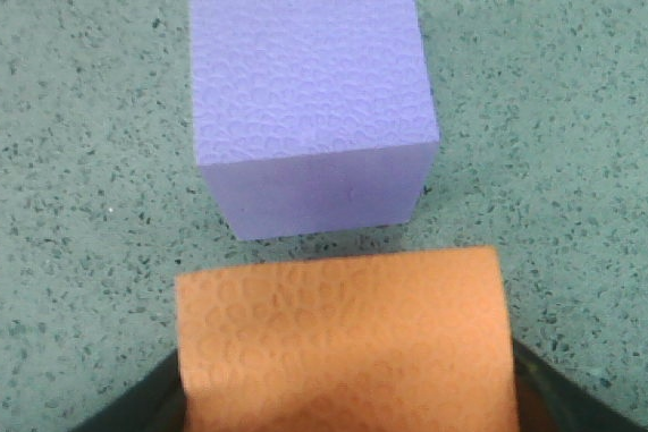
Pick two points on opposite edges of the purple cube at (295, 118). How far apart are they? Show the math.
Physical size ~ 6.0 cm
Opposite edges: (193, 121), (434, 114)
Size in the image = sqrt((434 - 193)**2 + (121 - 114)**2) = 241 px
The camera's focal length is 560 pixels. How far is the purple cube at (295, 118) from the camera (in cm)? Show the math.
Depth = focal length * physical size / size in the image = 560 * 6.0 / 241 = 13.9 cm
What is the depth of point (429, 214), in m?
0.194
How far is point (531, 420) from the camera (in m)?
0.091
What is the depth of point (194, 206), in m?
0.194
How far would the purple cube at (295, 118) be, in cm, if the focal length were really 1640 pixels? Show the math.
Depth = focal length * physical size / size in the image = 1640 * 6.0 / 241 = 40.8 cm
